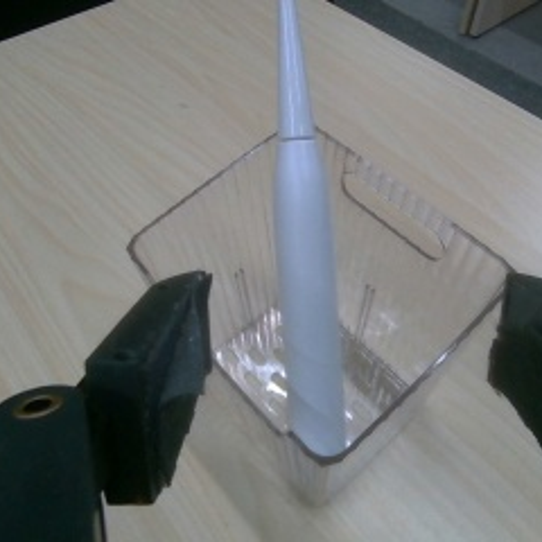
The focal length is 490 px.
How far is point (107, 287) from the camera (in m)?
0.292
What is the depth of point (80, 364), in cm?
26.4
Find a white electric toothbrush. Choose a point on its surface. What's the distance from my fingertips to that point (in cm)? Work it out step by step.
Where the fingertips would meet: at (347, 299), depth ≈ 11.2 cm
White electric toothbrush: at (306, 281), depth ≈ 19.6 cm
Ahead = object depth − fingertip depth = 19.6 − 11.2 = 8.4 cm
Right of the fingertips ≈ -1.0 cm
Down from the fingertips ≈ -0.2 cm
Straight-line distance = √(ahead² + right² + down²) = √(8.4² + (-1.0)² + (-0.2)²) = 8.5 cm
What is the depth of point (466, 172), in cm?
35.1
